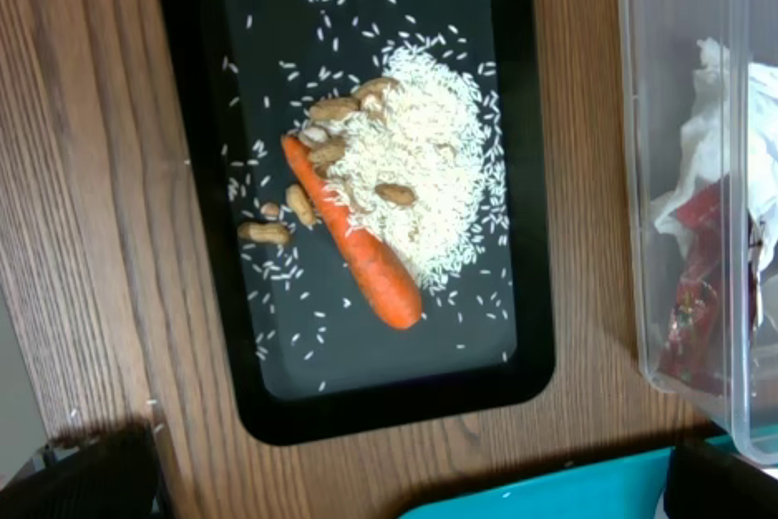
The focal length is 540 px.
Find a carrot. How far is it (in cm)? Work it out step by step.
Position in the image: (387, 286)
Opposite edges: (295, 137), (413, 326)
Span in the image = sqrt((413 - 295)^2 + (326 - 137)^2) = 223 px
Actual span ≈ 12.7 cm
Depth = focal length * actual span / span in the image = 540 * 12.7 / 223 = 30.8 cm
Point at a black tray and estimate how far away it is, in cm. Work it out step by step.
Position in the image: (384, 377)
Opposite edges: (201, 208), (542, 182)
Span in the image = sqrt((542 - 201)^2 + (208 - 182)^2) = 342 px
Actual span ≈ 20.4 cm
Depth = focal length * actual span / span in the image = 540 * 20.4 / 342 = 32.2 cm
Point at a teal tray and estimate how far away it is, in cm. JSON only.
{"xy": [571, 516], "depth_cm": 39.1}
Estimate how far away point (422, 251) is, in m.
0.327
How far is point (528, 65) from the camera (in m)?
0.323
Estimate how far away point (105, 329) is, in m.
0.311
